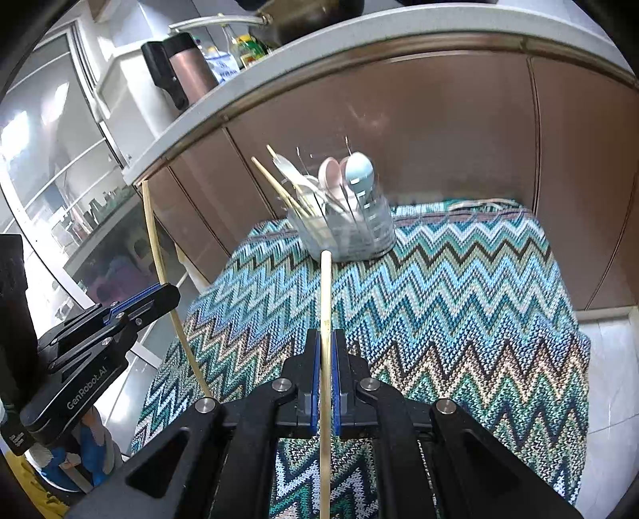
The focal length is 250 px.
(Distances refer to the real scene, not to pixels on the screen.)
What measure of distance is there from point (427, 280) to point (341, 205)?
14.5cm

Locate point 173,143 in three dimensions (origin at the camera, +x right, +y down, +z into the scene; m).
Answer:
(-0.378, -0.321, 0.466)

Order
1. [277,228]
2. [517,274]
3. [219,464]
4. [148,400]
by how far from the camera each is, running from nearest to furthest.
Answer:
1. [219,464]
2. [517,274]
3. [148,400]
4. [277,228]

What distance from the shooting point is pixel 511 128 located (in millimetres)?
251

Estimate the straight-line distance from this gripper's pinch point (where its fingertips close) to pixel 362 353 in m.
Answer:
0.149

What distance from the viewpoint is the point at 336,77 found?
293mm

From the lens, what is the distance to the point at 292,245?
464 millimetres

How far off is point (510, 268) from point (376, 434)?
294 millimetres

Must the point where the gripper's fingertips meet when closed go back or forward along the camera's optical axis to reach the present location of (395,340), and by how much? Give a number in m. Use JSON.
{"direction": "forward", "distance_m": 0.128}

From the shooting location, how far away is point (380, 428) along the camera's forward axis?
0.060 m

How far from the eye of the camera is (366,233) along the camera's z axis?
0.328 meters

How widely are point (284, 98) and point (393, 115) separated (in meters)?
0.187

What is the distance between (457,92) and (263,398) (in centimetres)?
41.5

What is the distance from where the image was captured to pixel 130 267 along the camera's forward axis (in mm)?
1801

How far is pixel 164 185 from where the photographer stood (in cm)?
60.1

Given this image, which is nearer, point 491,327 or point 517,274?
point 491,327

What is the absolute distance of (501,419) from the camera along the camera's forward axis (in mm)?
151

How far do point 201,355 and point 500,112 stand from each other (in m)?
0.606

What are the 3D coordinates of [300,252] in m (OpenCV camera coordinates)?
(-0.044, -0.035, 0.438)

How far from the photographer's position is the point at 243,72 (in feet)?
1.007

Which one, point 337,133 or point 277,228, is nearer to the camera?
point 337,133

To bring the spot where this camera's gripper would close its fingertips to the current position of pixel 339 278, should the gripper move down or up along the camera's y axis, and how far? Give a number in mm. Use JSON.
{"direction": "up", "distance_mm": 27}

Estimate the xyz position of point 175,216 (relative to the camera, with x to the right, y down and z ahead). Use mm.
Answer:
(-503, -188, 699)

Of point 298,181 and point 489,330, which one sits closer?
point 489,330

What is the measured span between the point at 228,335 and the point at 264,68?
44.6cm

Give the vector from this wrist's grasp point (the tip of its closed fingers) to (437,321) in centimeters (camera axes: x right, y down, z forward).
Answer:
(12.5, 1.9, 12.3)

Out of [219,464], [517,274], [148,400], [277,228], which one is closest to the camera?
[219,464]
